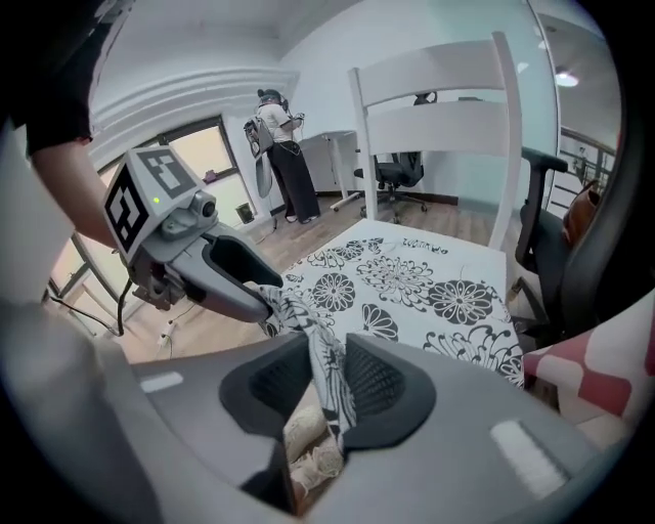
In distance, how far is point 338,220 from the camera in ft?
5.375

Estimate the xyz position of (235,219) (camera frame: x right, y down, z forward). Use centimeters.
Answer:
(-154.7, -60.4, 215.7)

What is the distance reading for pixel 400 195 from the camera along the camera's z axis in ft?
4.739

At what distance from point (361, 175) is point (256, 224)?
1.741m

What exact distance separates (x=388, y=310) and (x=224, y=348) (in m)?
0.919

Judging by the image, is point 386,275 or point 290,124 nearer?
point 386,275

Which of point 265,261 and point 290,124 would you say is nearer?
point 265,261

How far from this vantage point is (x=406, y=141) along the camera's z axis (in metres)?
0.277

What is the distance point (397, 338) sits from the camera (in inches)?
6.65

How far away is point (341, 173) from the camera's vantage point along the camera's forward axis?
1.793m

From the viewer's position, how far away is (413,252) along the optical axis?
10.85 inches

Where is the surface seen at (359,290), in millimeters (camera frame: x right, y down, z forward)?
(41, 51, 237)

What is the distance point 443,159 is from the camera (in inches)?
45.90

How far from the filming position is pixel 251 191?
6.946 ft

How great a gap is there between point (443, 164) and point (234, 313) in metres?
1.874

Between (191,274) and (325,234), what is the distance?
1.368m

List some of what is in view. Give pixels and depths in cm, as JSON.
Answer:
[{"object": "cushion", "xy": [409, 291], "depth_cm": 22.3}]

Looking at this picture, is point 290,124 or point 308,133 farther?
point 308,133
